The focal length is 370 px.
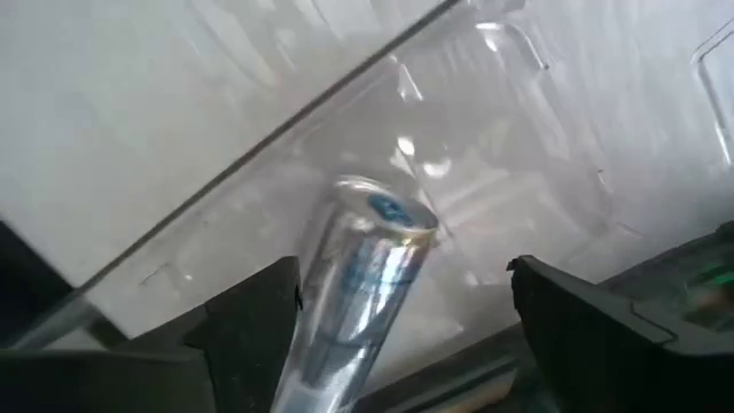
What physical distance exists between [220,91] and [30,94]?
8.9 centimetres

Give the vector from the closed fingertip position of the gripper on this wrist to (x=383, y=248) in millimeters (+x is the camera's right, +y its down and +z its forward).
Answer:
(-6, -1, 49)

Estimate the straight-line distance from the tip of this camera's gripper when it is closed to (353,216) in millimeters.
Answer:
57

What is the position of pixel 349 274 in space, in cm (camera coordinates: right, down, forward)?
(-1.0, 3.0, 16.4)

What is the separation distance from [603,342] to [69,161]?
23.5 cm

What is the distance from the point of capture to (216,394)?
62 millimetres

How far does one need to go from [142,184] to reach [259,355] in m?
0.155

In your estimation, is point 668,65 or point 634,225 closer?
point 668,65

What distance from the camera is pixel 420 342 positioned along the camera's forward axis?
237 millimetres

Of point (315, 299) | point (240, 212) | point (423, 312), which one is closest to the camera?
point (315, 299)

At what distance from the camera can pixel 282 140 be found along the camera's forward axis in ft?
0.614

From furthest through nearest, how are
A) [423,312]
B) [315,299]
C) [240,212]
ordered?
[423,312]
[240,212]
[315,299]

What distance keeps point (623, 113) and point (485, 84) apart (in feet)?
0.244

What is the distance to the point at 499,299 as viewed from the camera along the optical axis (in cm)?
22.7

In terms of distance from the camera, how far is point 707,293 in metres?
0.205

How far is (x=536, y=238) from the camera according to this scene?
213 millimetres

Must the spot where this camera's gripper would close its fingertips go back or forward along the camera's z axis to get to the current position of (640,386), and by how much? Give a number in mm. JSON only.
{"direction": "back", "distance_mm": 48}

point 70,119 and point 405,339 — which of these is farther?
point 405,339

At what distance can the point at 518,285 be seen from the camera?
0.102m

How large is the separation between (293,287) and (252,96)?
0.116m

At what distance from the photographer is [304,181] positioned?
195 millimetres

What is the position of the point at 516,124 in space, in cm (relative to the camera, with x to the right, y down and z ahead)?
(7.3, -4.2, 18.8)

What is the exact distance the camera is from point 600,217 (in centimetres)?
21.0

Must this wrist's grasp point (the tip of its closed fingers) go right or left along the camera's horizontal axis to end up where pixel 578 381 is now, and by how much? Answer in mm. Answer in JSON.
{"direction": "right", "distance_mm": 32}

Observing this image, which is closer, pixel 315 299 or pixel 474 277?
pixel 315 299

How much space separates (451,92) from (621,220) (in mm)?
125

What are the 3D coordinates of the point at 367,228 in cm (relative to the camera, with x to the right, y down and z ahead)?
(-0.2, 0.9, 15.8)
